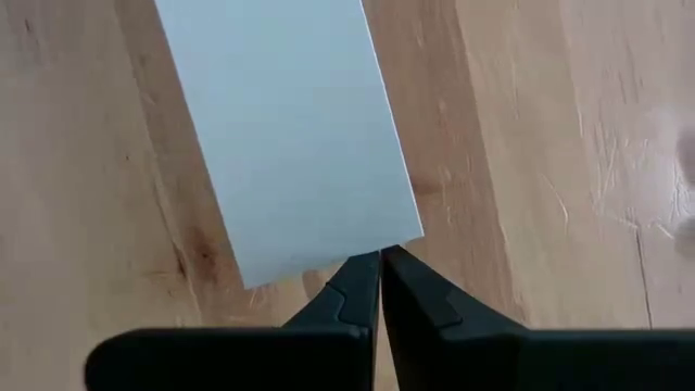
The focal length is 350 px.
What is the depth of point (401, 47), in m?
0.145
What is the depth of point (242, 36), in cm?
8.5
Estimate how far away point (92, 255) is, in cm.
14.0
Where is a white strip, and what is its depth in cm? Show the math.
Position in the image: (276, 59)
Endpoints: (201, 144), (383, 90)
Size in the image = √((383 − 201)² + (144 − 90)²) = 190 px
Real size ≈ 4.8 cm
Depth = focal length × real size / size in the image = 350 × 4.8 / 190 = 8.8 cm
